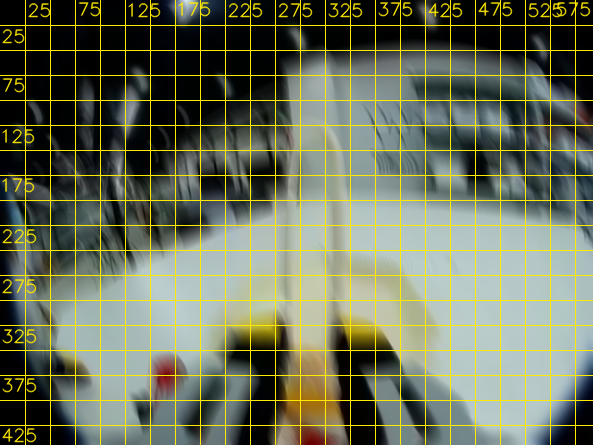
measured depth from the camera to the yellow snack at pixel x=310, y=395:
9.2 centimetres
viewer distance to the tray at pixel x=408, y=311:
17.5 centimetres
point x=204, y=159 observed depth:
438.4 centimetres
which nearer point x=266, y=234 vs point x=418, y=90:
point x=266, y=234
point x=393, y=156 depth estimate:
214.0 centimetres
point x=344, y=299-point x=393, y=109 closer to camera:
point x=344, y=299
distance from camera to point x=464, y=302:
17.5 centimetres
